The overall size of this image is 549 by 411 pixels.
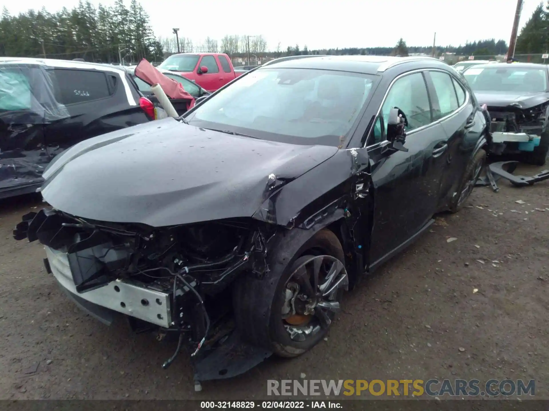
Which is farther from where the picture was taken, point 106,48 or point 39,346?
point 106,48

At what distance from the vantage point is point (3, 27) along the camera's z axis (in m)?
40.9

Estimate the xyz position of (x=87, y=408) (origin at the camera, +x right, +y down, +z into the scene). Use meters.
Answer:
(-1.03, 1.12, 2.20)

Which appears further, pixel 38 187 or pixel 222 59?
pixel 222 59

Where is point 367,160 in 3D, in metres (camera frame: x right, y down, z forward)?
(0.61, -0.30, 2.62)

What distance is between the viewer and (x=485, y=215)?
16.6ft

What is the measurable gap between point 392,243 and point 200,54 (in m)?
12.2

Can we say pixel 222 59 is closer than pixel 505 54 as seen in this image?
Yes

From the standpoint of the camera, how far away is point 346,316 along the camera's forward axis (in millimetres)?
3035

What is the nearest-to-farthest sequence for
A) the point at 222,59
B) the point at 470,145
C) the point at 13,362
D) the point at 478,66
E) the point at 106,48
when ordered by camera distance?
the point at 13,362
the point at 470,145
the point at 478,66
the point at 222,59
the point at 106,48

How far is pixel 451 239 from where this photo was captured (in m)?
4.40

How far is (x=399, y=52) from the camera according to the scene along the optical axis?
24.6 m

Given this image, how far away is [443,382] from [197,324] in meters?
1.57

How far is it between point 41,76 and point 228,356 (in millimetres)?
4353

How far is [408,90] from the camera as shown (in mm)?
3336

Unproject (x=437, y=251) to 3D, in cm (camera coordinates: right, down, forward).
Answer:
(168, 48, 412)

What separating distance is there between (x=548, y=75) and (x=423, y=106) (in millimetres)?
6055

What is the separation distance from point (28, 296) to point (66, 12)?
5366 centimetres

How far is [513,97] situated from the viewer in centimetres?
691

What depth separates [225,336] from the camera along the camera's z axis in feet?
7.61

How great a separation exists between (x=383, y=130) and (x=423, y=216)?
1121mm

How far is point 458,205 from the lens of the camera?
487cm

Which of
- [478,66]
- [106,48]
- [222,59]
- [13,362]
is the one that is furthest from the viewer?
[106,48]
